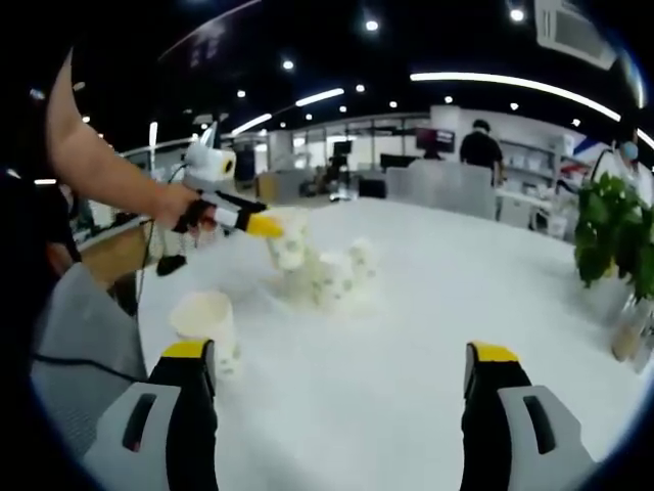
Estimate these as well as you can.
Relative to the camera, the single upright paper cup at x=206, y=321 sits at a depth of 19.1 centimetres.
Between the spot at x=234, y=381 and the spot at x=381, y=297, the one lying at greater depth is the spot at x=381, y=297.
With the spot at x=375, y=391 set to zero depth, the spot at x=180, y=194 sits at 5.6 centimetres.
